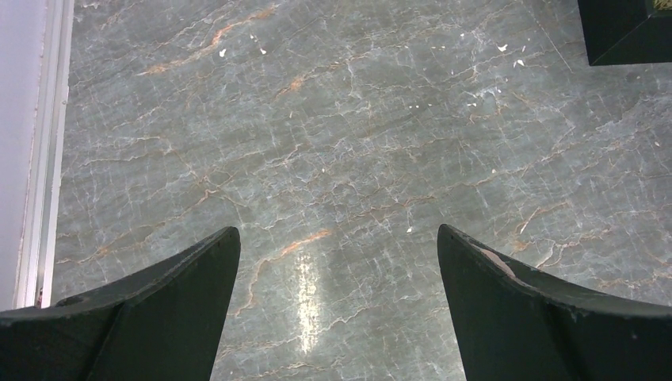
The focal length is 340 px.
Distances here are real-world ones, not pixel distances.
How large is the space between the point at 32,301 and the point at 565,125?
0.582 meters

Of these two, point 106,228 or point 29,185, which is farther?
point 29,185

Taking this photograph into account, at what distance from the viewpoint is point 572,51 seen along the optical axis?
37.0cm

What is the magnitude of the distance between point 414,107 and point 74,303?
0.343 metres

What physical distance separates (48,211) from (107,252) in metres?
0.086

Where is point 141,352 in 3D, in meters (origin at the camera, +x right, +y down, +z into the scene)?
(-0.045, 0.036, 0.076)

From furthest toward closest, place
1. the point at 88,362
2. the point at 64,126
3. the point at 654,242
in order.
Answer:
the point at 64,126 → the point at 654,242 → the point at 88,362

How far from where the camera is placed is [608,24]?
338 mm

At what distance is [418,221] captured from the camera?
0.342 meters

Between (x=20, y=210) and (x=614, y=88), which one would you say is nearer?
(x=614, y=88)

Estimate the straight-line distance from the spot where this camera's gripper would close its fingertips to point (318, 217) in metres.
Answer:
0.200

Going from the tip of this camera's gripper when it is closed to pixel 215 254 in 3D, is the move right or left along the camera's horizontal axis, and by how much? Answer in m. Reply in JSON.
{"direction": "left", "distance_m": 0.042}

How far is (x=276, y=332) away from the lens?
329 millimetres

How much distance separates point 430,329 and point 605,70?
1.083 feet

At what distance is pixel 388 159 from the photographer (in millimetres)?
356

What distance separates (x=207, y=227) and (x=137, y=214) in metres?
0.078

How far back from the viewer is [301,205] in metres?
0.352

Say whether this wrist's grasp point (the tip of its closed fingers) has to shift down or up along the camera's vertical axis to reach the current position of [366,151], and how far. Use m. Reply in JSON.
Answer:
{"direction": "up", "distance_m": 0.061}

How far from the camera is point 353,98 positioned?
14.63 inches

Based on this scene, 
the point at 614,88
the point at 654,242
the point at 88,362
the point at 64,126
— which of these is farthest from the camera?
the point at 64,126

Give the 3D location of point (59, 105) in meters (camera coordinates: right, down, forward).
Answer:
(-0.324, -0.099, 0.390)

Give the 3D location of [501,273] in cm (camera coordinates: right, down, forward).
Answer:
(4.3, 2.2, 9.1)

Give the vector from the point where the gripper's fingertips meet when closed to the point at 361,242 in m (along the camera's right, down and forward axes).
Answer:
(0.022, 0.032, 0.192)

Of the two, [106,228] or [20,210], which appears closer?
[106,228]

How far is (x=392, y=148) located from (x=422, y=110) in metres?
0.054

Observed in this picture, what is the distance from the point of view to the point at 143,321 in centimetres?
7.6

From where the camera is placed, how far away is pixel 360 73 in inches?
14.85
